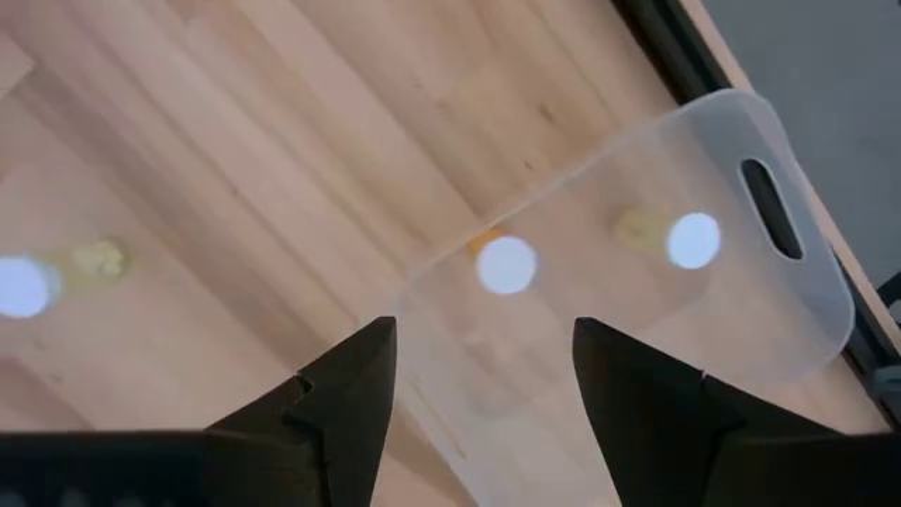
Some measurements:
Is the separation between the white cap at (30, 280) and the tool tip below 51 cm?
Yes

